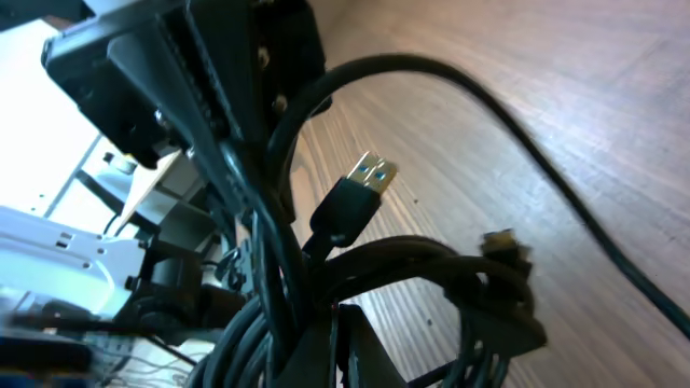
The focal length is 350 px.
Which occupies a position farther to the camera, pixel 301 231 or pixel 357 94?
pixel 357 94

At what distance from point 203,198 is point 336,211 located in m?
2.53

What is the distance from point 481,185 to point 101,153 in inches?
95.80

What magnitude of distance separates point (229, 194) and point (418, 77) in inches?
16.28

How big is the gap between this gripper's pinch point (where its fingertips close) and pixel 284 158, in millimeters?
47

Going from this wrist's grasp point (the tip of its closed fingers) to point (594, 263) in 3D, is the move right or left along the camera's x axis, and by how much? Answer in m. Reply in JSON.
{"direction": "right", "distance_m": 0.163}

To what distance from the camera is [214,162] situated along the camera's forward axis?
0.10 meters

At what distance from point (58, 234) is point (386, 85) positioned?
0.42m

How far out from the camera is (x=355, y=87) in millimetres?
567

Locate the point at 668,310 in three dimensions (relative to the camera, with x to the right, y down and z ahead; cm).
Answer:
(17.8, 6.4, 18.9)

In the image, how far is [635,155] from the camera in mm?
236

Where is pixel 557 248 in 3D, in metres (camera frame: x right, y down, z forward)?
(0.151, 0.039, 0.242)

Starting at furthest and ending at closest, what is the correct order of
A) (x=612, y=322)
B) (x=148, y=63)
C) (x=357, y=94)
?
(x=357, y=94)
(x=612, y=322)
(x=148, y=63)

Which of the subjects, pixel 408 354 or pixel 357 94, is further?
pixel 357 94

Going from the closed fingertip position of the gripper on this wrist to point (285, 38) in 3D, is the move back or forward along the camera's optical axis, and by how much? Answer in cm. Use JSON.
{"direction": "forward", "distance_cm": 5.6}

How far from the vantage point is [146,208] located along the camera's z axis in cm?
238.4

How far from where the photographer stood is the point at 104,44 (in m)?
0.12

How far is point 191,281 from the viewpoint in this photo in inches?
14.44

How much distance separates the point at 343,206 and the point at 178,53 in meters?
0.07

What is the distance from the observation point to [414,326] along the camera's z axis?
292 mm

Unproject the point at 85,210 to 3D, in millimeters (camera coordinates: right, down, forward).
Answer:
(-1796, 124, 2430)

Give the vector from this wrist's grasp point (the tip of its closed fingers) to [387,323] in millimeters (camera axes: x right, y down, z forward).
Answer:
(42, 82, 218)

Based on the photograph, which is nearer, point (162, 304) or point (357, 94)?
point (162, 304)

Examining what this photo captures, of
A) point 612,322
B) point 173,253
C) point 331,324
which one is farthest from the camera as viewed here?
point 173,253

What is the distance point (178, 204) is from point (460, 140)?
2423 mm

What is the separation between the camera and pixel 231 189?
3.74 inches

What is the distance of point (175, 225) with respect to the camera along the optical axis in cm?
250.0
